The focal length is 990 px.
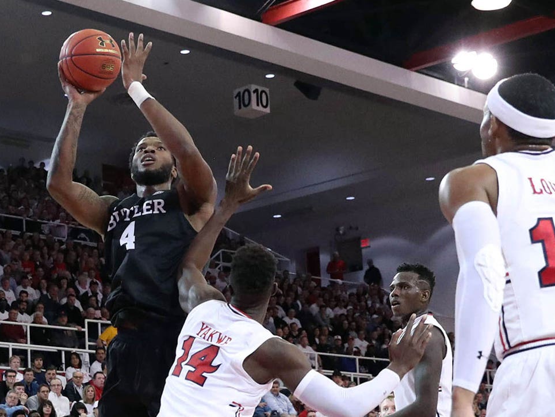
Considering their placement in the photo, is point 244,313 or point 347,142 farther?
point 347,142

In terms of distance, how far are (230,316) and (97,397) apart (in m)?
9.47

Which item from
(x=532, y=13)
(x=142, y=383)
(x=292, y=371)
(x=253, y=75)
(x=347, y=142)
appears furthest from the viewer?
(x=347, y=142)

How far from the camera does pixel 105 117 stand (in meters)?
21.7

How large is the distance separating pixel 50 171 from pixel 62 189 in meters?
0.12

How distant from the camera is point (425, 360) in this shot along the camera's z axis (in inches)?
193

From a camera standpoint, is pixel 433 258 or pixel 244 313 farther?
pixel 433 258

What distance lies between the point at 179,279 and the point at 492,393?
7.23 feet

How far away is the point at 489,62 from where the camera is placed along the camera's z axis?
14.9 metres

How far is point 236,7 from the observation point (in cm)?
1350

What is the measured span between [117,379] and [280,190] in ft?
67.8

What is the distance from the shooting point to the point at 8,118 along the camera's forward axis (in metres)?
22.2

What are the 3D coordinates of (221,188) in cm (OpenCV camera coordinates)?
(-147, -54, 2596)

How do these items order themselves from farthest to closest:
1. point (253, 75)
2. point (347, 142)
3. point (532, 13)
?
1. point (347, 142)
2. point (253, 75)
3. point (532, 13)

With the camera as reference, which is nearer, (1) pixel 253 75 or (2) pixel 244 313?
(2) pixel 244 313

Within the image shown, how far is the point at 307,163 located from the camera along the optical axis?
2424cm

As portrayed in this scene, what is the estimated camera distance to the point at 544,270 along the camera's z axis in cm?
277

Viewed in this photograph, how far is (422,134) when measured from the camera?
2187 centimetres

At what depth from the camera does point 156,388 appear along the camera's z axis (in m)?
4.68

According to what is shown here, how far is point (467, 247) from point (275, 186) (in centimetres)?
2251

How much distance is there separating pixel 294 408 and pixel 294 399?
524 mm

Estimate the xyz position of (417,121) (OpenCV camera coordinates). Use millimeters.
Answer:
(3016, -1860, 21211)

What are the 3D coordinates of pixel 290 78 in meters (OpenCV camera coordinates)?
(0.21, -2.20, 16.64)
